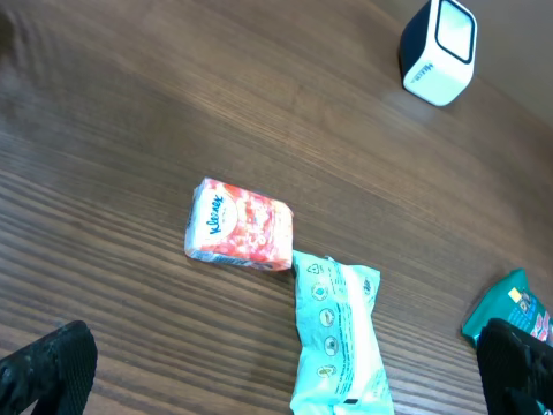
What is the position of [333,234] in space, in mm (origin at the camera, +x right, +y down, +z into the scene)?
(52, 24, 335)

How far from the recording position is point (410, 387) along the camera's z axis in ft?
0.990

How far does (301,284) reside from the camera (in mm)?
268

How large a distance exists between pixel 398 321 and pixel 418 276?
0.196 feet

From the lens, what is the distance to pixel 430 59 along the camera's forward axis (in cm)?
47.0

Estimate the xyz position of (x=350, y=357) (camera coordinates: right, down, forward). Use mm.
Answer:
(48, 96, 237)

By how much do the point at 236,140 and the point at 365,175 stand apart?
0.145 metres

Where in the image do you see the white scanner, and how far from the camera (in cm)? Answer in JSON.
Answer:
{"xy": [440, 52], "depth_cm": 47.1}

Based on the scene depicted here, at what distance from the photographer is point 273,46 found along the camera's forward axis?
16.29 inches

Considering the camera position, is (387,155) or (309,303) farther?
(387,155)

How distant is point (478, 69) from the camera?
65.7cm

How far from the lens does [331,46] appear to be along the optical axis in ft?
1.540

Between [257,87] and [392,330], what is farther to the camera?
[257,87]

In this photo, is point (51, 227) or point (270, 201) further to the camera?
point (270, 201)

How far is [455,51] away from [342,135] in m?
0.225

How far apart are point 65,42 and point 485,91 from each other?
2.110ft

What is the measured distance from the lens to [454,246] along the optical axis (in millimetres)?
411

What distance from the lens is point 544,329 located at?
386mm
